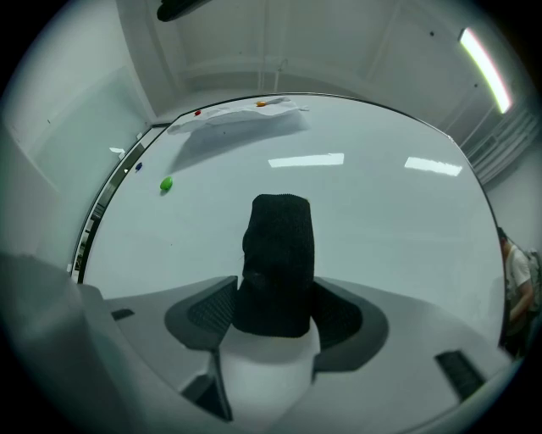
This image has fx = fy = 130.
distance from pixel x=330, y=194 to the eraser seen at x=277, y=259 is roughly 9 centimetres
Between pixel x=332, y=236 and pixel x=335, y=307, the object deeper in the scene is pixel x=332, y=236.
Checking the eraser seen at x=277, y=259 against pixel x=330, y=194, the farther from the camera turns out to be pixel x=330, y=194.
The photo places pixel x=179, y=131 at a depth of 20 centimetres.
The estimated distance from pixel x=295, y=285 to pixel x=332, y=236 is 6 centimetres.
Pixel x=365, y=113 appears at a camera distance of 23 centimetres.
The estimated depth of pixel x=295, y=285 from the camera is 9 centimetres.
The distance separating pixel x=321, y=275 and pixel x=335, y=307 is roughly 4 centimetres.
